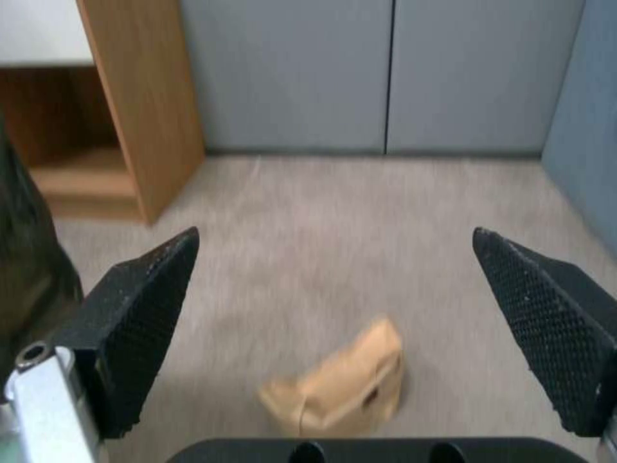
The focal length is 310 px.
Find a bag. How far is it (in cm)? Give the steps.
Pixel: (345, 390)
Edge pixels: (281, 428), (404, 358)
Span in the image = sqrt((404 - 281)**2 + (428 - 358)**2) = 142 px
Real span ~ 15.1 cm
Depth = focal length * real span / span in the image = 310 * 15.1 / 142 = 33.0 cm
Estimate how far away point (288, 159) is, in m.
0.86
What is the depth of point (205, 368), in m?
0.44
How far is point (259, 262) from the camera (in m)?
0.59
